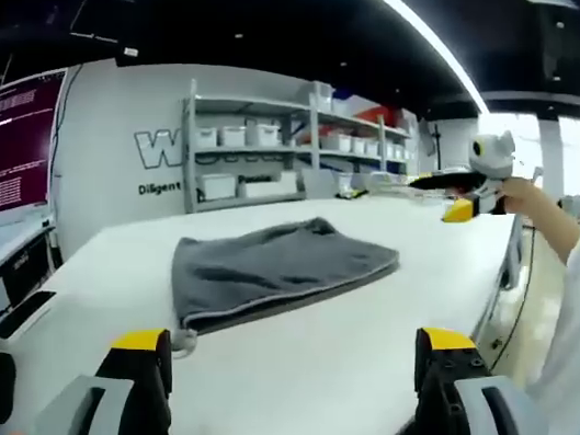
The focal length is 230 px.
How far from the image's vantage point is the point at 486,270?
28.7 cm

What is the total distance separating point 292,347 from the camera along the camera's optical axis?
0.18 metres

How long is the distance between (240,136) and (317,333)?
2.59 meters

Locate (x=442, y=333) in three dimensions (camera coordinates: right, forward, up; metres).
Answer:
(0.075, 0.085, -0.056)

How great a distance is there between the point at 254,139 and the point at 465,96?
5167 millimetres

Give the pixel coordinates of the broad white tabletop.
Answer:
(375, 363)

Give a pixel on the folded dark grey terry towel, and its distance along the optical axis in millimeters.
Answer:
(276, 270), 324 millimeters

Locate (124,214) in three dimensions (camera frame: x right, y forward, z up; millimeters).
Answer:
(-1936, 2225, 68)

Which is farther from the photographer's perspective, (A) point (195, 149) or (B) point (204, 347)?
(A) point (195, 149)

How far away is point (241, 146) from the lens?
2468 mm

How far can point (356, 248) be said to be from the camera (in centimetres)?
41.7

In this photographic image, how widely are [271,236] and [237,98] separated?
7.601 ft

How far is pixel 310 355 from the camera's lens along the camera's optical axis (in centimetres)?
17.2

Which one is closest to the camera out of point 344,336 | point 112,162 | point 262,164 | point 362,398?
point 362,398

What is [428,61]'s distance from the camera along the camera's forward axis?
9.313 feet

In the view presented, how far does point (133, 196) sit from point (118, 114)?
1040mm

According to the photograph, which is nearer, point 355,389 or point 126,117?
point 355,389

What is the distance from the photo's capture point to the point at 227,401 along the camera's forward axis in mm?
121

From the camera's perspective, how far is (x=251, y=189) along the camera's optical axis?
2.73 meters
